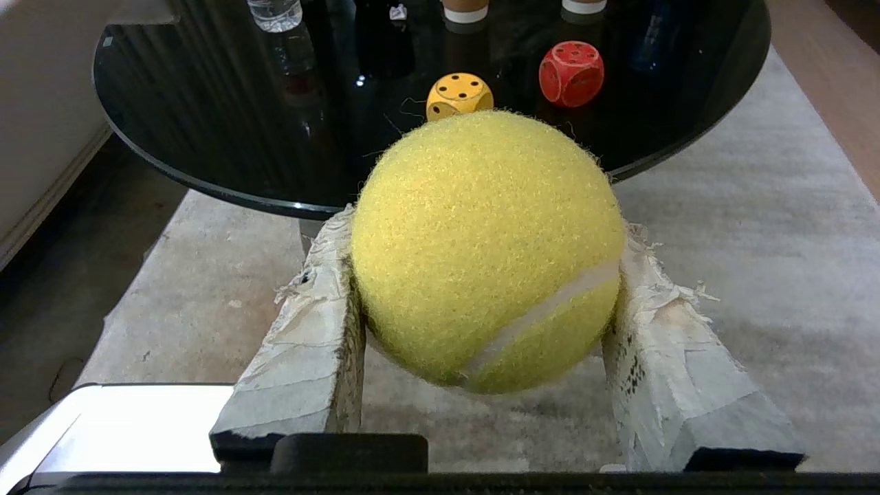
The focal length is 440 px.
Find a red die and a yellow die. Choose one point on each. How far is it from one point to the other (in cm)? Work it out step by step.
Red die: pixel (573, 67), depth ≈ 43.2 cm
Yellow die: pixel (459, 95), depth ≈ 40.8 cm
Gap across the image ≈ 11.9 cm
Depth gap = 43.2 − 40.8 = 2.4 cm
Distance = √(gap across the image² + depth gap²) = √(11.9² + 2.4²) = 12.1 cm
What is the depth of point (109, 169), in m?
1.12
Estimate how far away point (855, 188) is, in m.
0.94
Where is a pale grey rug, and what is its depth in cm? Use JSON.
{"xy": [756, 207], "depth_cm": 92.2}
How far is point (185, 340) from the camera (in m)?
0.82
